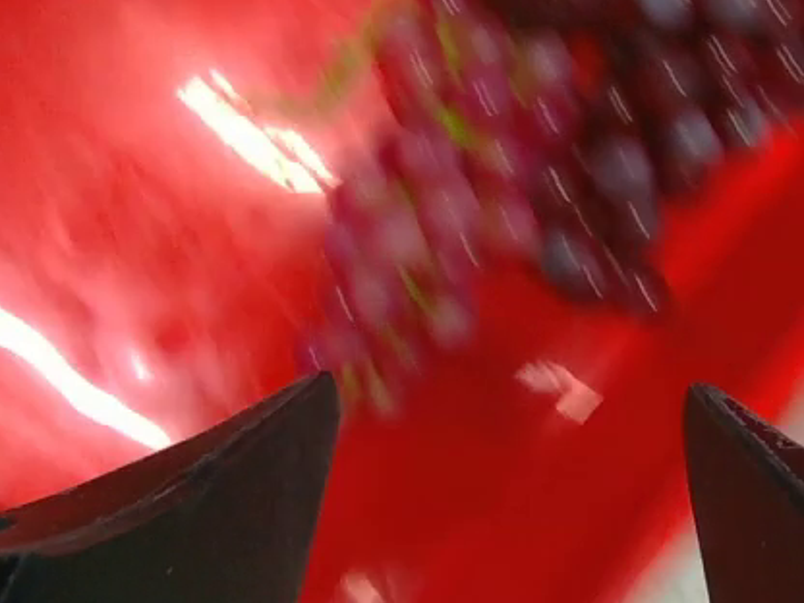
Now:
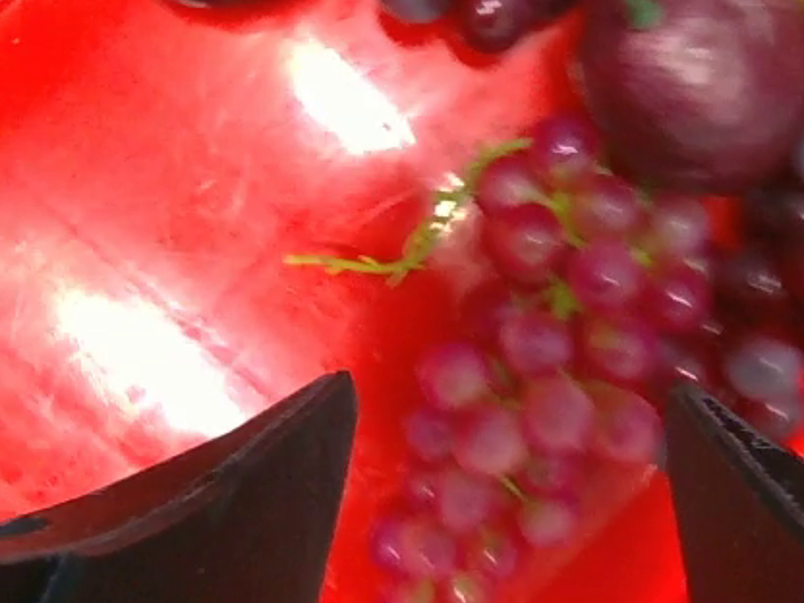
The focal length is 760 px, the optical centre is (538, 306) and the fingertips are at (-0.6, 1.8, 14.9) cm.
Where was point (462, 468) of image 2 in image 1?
[372, 273]
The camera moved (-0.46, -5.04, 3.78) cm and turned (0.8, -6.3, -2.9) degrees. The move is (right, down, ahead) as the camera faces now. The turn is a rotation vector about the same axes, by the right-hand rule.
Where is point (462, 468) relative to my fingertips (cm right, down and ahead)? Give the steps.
Match in image 1: (372, 273)
Lens distortion: small
Corrected for the turn = (372, 273) rotated by (-0.8, 6.3, 2.9) degrees = (459, 278)
Parallax in y = 278 − 468 = -190 px
Pixels from centre = 278 − 306 = -28 px
Depth = (focal length × move down − pixels from centre × move ahead) ÷ parallax = (760 × (-5.04) − (-28) × 3.78) ÷ (-190) = (-3830.4 − (-105.84)) ÷ (-190) = -3724.56 ÷ (-190) = 19.6 cm
Right of the camera = (x − centre x) × depth ÷ focal length = (462 − 538) × 19.6 ÷ 760 = -2.0 cm
Down from the camera = (y − centre y) × depth ÷ focal length = (468 − 306) × 19.6 ÷ 760 = 4.2 cm
From the fingertips = (right, down, depth) − fingertips = (-2.0, 4.2, 19.6) − (-0.6, 1.8, 14.9) = (-1.4, 2.4, 4.7) cm
Would closing now pinch that exact spot? no
